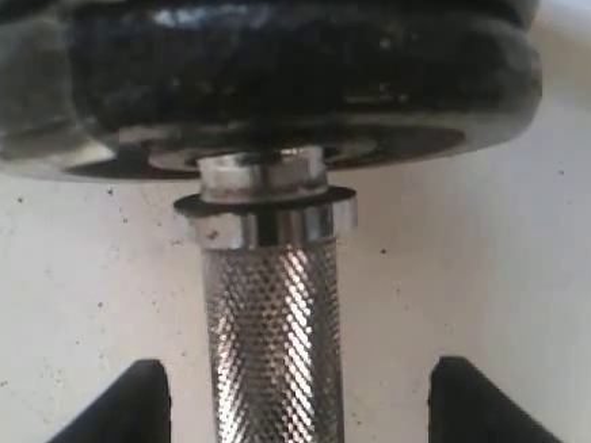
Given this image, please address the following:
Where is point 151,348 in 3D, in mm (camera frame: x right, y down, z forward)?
(-37, 33, 171)

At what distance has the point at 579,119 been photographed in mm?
166

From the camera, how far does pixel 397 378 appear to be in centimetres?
17.4

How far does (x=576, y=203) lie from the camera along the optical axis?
0.553 feet

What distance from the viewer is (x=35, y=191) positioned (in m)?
0.16

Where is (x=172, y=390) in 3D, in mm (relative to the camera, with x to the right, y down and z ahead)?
(-32, 44, 173)

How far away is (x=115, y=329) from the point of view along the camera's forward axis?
0.17 m

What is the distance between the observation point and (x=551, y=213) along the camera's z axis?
16.9 centimetres

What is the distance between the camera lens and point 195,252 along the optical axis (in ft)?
0.55

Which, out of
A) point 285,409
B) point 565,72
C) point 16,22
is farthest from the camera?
point 565,72

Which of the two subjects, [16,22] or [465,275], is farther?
[465,275]

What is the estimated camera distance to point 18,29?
0.07 metres

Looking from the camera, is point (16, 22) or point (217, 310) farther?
point (217, 310)

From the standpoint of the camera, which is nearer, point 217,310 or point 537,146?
point 217,310

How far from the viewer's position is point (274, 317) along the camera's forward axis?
0.10m

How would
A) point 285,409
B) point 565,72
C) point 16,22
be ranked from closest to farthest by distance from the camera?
point 16,22 → point 285,409 → point 565,72

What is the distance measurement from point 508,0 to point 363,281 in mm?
98

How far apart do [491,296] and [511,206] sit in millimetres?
23

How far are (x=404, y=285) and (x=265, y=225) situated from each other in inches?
3.15

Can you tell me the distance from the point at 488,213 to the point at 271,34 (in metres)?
0.11

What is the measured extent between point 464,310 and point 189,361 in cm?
7.2

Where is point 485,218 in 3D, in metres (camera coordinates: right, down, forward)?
(0.048, -0.001, 0.169)
